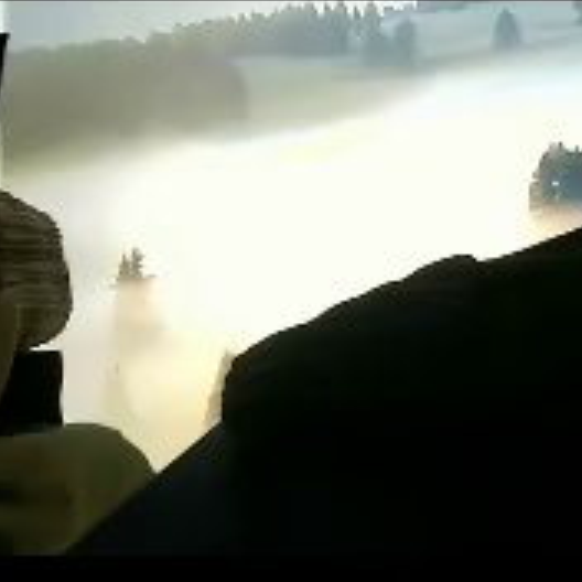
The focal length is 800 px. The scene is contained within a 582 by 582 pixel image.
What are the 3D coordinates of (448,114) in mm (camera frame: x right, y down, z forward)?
(82, -93, 421)

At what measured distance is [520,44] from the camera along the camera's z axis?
413 mm

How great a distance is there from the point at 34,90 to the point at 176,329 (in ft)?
0.700

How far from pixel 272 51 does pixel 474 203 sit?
6.23 inches

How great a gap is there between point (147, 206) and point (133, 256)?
0.105 feet

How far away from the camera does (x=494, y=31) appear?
42.1 centimetres

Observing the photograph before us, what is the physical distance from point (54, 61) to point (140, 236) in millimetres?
155

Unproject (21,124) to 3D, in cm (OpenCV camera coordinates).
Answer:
(-18.9, -11.8, 55.0)

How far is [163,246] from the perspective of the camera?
0.484 m

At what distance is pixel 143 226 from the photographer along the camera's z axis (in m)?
0.492

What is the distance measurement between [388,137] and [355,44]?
0.203 feet

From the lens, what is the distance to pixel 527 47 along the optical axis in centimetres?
41.2

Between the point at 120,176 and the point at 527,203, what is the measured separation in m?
0.253

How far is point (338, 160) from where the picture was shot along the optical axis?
443 mm

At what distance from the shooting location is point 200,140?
1.591ft

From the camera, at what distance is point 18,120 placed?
552 millimetres

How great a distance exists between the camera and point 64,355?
0.502 m

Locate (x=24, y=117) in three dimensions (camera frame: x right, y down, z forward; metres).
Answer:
(-0.187, -0.122, 0.550)
